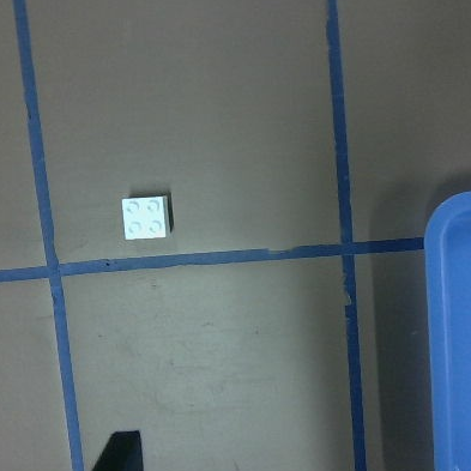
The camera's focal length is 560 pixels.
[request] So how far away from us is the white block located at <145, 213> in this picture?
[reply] Looking through the camera, the white block located at <145, 213> is about 43.3 cm away.
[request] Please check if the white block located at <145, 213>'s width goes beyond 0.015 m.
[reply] Yes.
